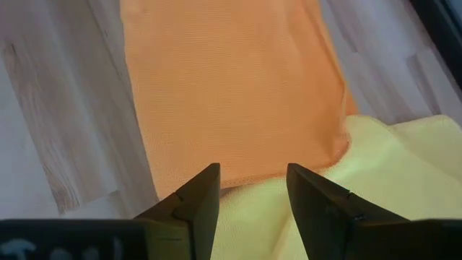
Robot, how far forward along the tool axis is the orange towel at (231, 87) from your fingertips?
approx. 118 millimeters
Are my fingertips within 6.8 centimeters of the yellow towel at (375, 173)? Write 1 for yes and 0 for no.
0
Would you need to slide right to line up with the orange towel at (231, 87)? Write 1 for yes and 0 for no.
0
